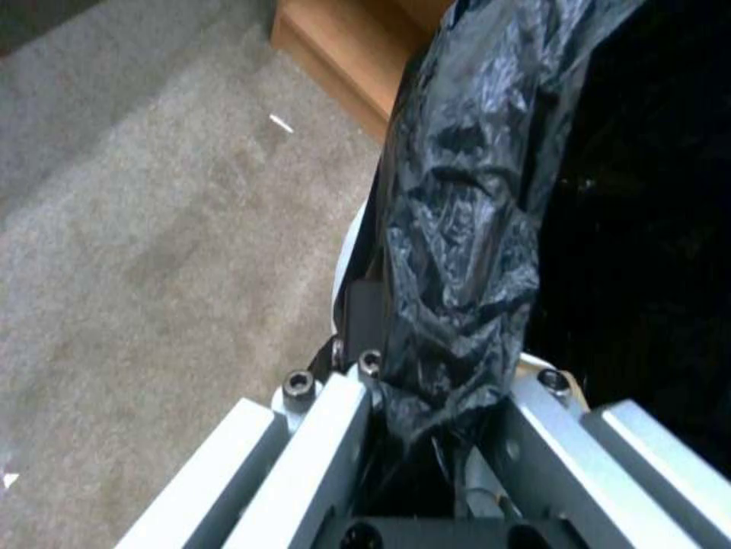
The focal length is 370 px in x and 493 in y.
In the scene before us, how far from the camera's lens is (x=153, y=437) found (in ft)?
1.473

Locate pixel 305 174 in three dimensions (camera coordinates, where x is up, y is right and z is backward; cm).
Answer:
(13.7, -10.8, -68.3)

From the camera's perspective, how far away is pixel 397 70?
2.604ft

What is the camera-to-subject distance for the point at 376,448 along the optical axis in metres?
0.092

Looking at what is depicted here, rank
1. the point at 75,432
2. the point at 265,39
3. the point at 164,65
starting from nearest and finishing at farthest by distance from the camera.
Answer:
the point at 75,432
the point at 164,65
the point at 265,39

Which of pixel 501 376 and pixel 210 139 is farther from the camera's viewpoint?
pixel 210 139

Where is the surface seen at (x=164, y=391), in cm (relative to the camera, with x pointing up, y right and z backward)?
(-11.2, -25.5, -47.1)

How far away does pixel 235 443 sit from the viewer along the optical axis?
79mm

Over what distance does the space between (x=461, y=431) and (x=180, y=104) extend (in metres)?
0.676

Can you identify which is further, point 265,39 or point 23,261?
point 265,39

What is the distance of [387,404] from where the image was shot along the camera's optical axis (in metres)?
0.089

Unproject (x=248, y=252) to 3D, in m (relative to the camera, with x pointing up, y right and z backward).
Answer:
(0.027, -0.182, -0.584)

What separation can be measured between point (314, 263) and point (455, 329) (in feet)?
1.820

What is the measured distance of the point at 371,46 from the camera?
788 mm

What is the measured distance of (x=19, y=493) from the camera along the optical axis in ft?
1.260

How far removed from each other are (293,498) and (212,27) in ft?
2.631

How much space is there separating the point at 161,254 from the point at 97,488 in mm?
232

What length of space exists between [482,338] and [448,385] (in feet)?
0.036

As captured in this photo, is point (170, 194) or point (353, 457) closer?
point (353, 457)

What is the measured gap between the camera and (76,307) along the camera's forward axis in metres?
0.461

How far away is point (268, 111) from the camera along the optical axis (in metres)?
0.696

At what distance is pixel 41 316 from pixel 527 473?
55.8 cm

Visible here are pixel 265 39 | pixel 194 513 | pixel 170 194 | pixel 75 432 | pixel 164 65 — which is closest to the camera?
pixel 194 513
